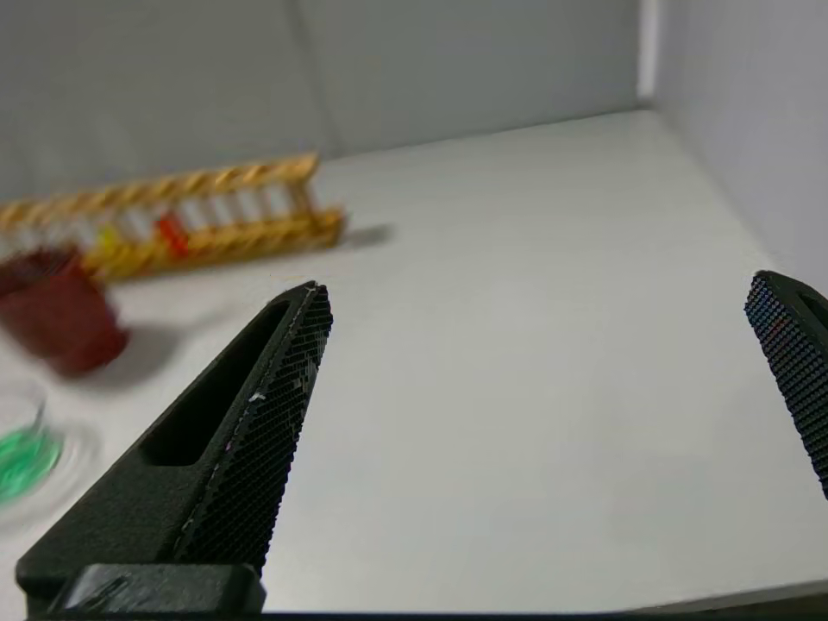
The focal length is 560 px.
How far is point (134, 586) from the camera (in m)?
0.060
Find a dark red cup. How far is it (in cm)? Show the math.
Pixel: (37, 294)
Opposite edges: (10, 258), (87, 372)
Span in the image = √((87 - 10)² + (372 - 258)²) = 138 px
Real span ≈ 10.8 cm
Depth = focal length × real span / span in the image = 560 × 10.8 / 138 = 43.8 cm
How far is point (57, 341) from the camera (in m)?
0.440
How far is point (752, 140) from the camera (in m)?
0.478
